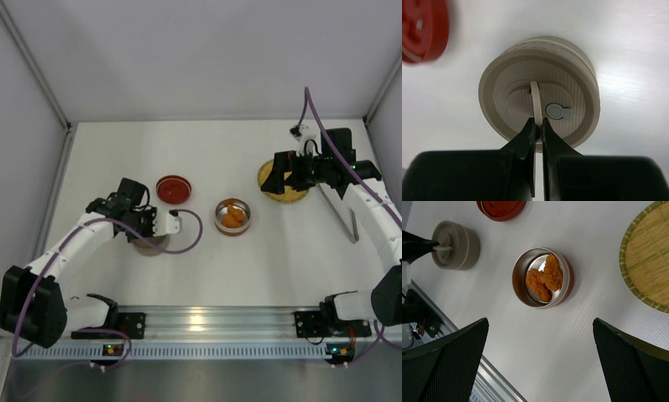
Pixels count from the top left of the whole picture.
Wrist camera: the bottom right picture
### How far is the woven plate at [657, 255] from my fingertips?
Roughly 23.2 centimeters

